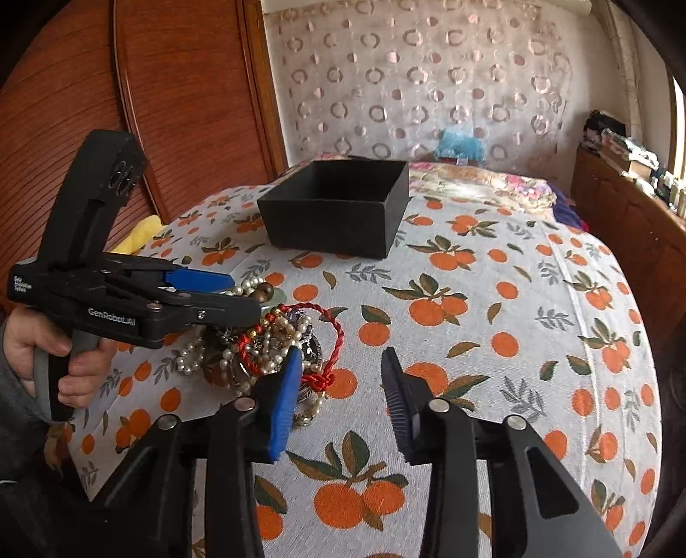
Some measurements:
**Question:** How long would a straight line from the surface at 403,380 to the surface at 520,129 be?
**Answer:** 2.131 m

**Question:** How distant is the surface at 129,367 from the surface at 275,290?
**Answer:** 0.161 m

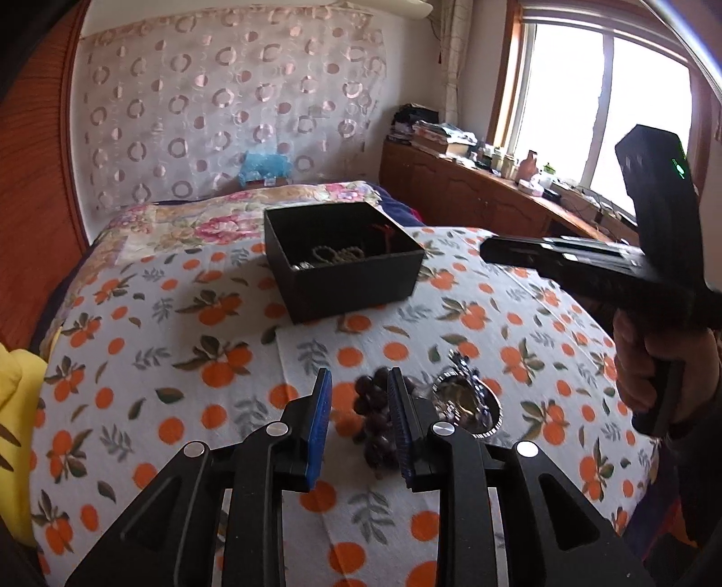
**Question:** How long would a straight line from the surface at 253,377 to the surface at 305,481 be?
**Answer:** 0.140 m

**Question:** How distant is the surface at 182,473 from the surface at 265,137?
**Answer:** 2.142 m

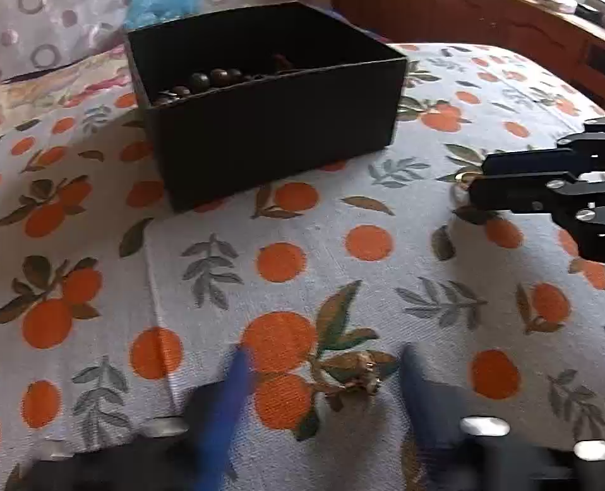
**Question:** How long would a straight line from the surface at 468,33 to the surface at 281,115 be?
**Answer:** 1.521 m

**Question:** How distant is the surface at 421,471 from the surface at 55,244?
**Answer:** 0.185 m

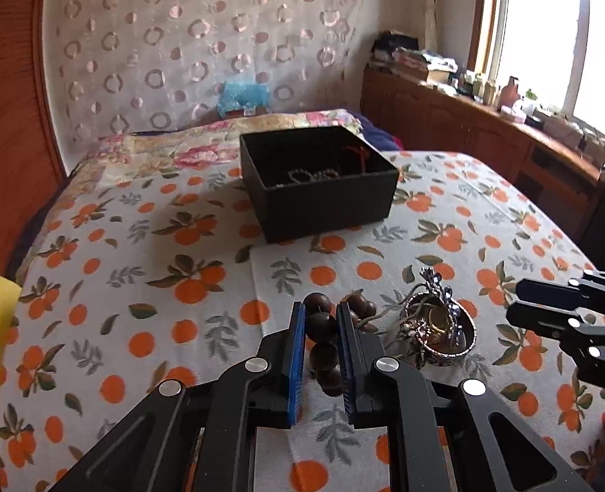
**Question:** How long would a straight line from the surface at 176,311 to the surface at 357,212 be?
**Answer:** 0.178 m

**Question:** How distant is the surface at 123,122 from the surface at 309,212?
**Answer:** 2.077 m

